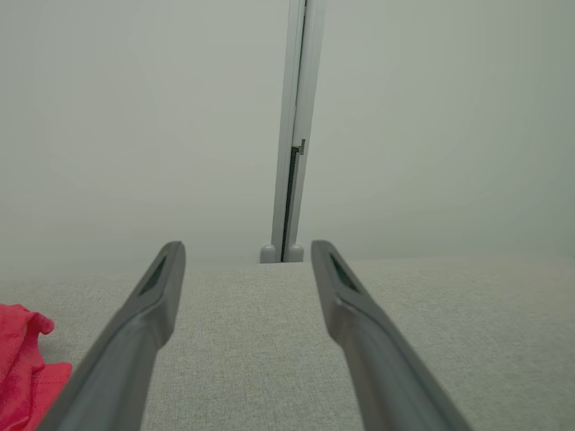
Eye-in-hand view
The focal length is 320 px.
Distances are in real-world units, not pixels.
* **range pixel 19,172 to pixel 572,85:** 50.9 in
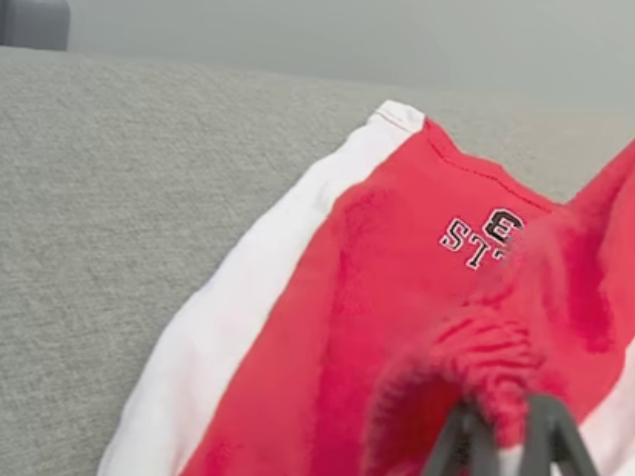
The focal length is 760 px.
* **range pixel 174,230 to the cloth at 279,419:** 4.0 in
